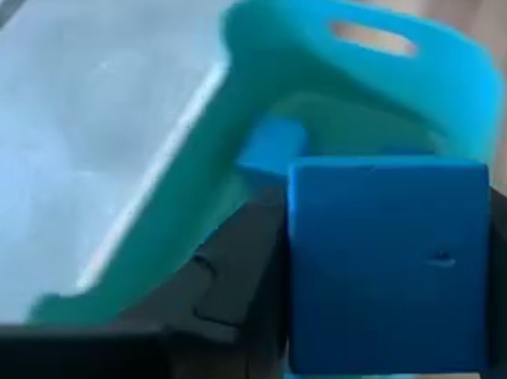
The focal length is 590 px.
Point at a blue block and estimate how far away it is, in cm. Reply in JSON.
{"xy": [388, 217], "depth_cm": 8.5}
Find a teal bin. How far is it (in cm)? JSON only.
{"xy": [374, 98], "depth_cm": 32.4}
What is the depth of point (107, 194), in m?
1.327
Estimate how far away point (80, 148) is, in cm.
139.8
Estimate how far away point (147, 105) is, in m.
1.436
